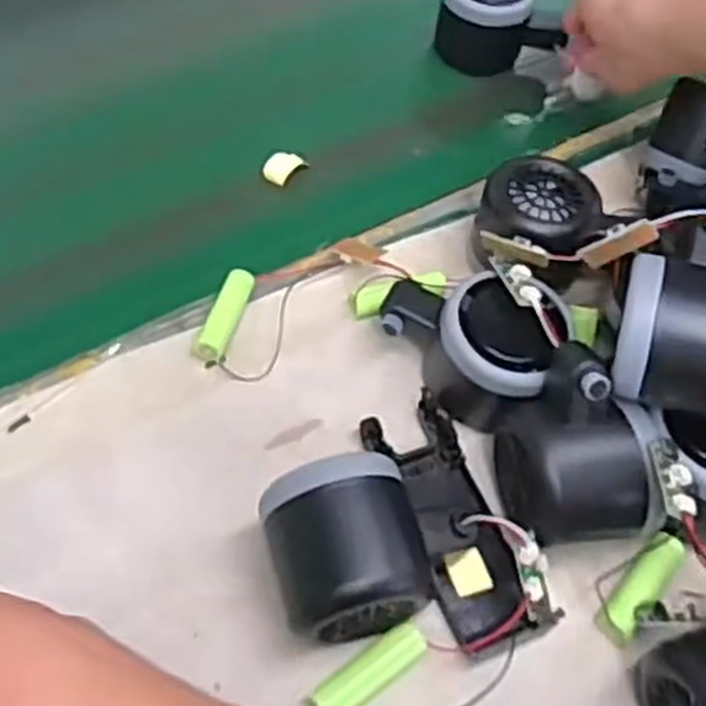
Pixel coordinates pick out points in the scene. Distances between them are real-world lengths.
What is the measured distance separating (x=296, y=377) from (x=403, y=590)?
0.396 ft

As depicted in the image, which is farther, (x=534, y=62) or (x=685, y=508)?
(x=534, y=62)

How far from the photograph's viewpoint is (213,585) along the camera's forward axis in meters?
0.39

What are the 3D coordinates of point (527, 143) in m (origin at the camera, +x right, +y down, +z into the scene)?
(0.109, -0.132, 0.572)

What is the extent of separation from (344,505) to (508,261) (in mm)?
137

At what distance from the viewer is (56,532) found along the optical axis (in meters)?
0.39

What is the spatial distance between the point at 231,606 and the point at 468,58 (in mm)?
369

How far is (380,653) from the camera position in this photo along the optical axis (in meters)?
0.38

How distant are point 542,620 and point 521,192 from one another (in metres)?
0.20

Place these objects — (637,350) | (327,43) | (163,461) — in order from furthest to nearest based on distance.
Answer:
(327,43) → (163,461) → (637,350)

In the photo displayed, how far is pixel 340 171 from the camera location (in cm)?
54.9

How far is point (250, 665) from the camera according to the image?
375mm

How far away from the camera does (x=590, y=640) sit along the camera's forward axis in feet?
1.32

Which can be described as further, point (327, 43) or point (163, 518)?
point (327, 43)

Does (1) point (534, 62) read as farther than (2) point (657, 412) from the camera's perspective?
Yes

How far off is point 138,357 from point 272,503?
0.11 m

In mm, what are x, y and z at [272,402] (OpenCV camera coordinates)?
(-38, 21, 434)

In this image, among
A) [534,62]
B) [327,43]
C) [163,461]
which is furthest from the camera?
[327,43]

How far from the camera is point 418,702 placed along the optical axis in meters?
0.38

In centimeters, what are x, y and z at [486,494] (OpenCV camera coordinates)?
(5.6, 5.8, 42.3)

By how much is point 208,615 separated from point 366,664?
2.52 inches

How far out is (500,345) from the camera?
40.7 cm

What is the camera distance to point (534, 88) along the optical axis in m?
0.61
